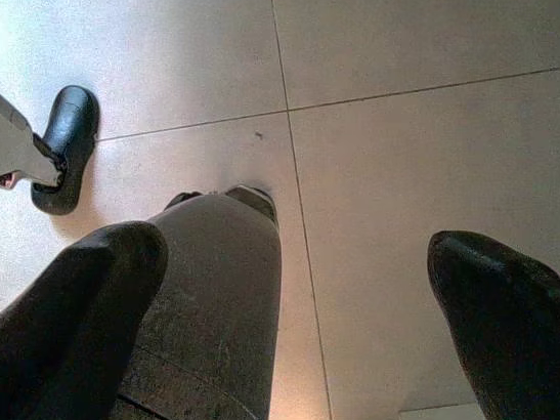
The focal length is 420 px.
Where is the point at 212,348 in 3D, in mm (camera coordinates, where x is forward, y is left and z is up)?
(105, 17, -35)

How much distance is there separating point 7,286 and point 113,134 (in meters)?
0.291

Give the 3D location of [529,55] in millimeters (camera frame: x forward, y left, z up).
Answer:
(588, -351, 217)

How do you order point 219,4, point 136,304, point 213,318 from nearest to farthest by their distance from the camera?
1. point 136,304
2. point 213,318
3. point 219,4

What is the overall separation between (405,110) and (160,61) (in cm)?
35.6

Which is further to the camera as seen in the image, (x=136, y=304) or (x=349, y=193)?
(x=349, y=193)

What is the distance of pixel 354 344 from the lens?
64.5 centimetres

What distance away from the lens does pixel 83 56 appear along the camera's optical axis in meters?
0.585

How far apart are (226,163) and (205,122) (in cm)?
6.6

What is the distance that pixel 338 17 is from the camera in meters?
0.574

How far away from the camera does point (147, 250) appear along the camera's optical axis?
0.090 meters

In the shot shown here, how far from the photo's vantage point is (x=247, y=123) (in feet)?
1.947

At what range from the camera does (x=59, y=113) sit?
56.9 cm

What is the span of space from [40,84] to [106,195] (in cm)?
18.5

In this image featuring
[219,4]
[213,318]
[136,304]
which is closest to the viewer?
[136,304]

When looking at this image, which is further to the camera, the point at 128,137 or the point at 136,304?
the point at 128,137

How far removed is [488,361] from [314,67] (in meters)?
0.555

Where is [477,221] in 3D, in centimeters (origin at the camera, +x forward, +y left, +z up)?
(61.7, -29.1, -1.7)

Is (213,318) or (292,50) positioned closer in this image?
(213,318)

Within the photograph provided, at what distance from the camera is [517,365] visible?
70mm

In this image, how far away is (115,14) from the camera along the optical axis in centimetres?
57.6

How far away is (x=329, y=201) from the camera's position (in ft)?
2.000

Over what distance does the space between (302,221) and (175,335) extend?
0.519 m
